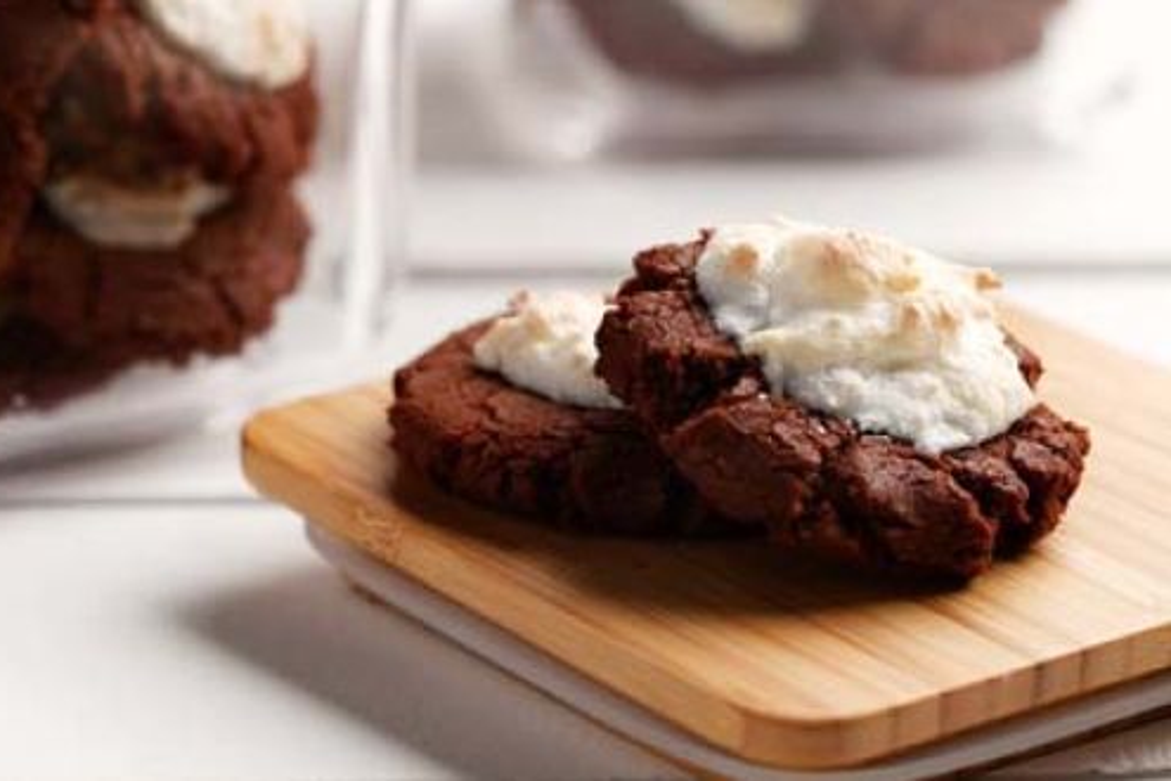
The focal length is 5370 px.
Query: how far apart the chocolate cookie located at (824,448) and the fudge cookie located at (843,398)
Give it in cm.
Result: 1.0 cm.
Query: The chocolate cookie located at (824,448) — how long is it?
A) 3.4 cm B) 6.4 cm
Result: B) 6.4 cm
Query: How long is the fudge cookie located at (843,398), measured along its longest visible side?
A) 6.6 cm B) 11.2 cm C) 3.8 cm D) 19.1 cm
Result: A) 6.6 cm
